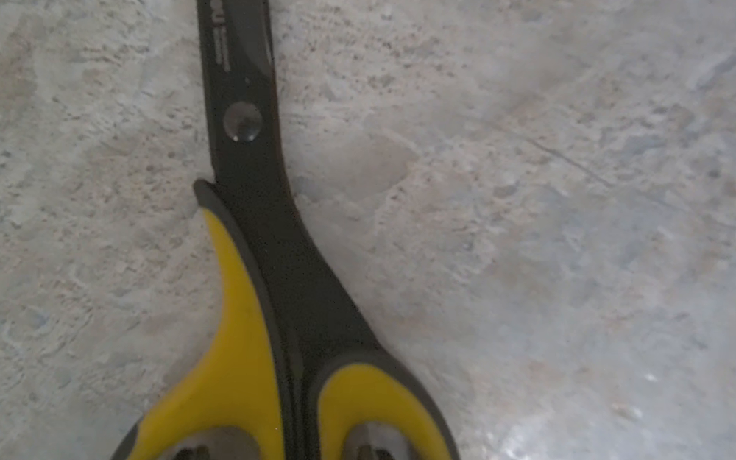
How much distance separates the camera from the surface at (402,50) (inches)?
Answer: That's 3.5in.
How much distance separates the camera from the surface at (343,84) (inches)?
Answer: That's 3.5in.
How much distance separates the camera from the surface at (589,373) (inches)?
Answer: That's 3.9in.
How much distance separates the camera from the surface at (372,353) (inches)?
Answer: That's 3.6in.
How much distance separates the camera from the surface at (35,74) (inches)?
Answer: That's 3.3in.
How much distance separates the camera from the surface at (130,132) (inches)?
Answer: That's 3.4in.
